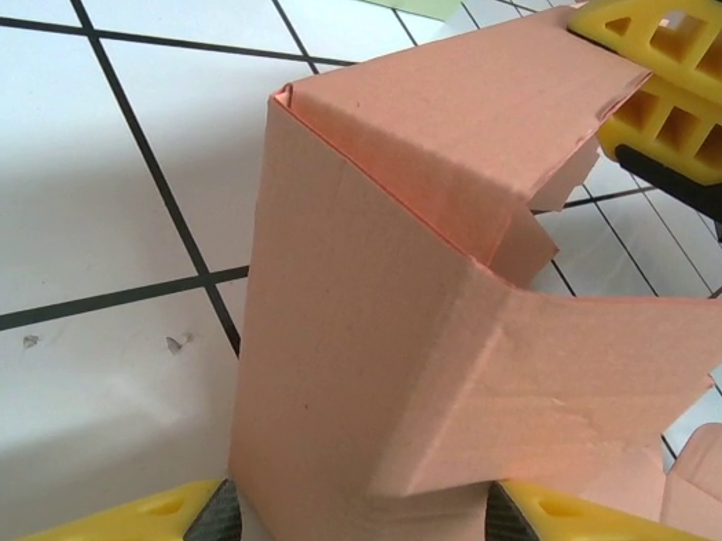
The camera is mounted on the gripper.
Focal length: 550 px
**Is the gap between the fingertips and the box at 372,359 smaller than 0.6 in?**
no

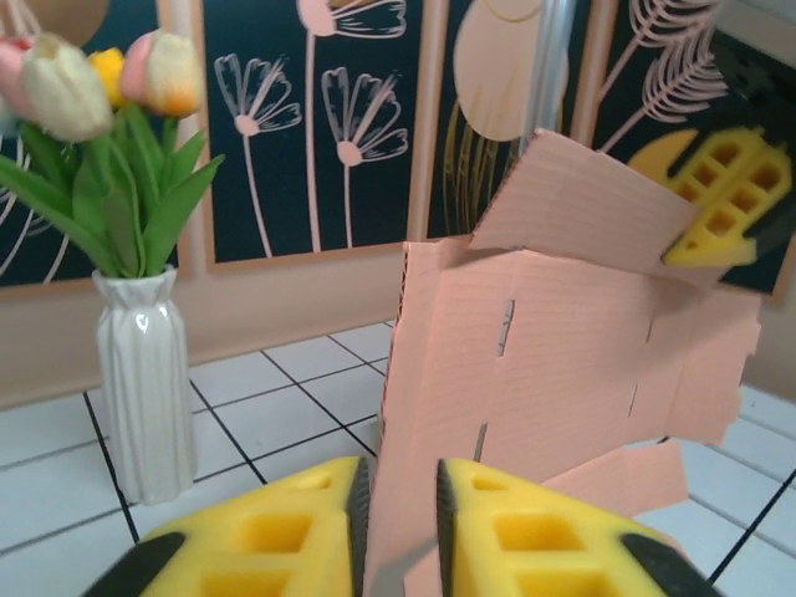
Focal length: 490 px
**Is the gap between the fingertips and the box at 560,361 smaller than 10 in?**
yes

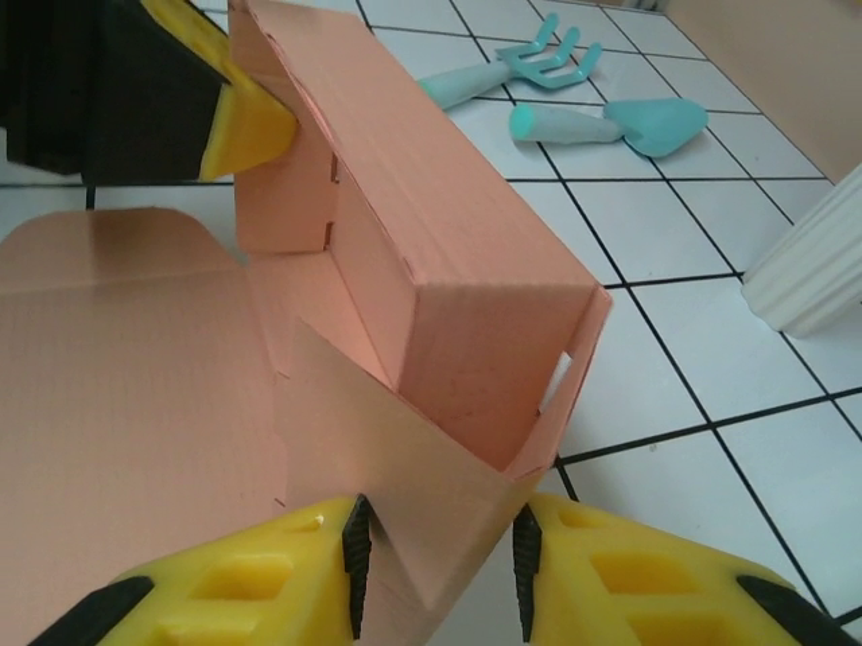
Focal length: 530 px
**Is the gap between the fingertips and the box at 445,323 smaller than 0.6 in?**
no

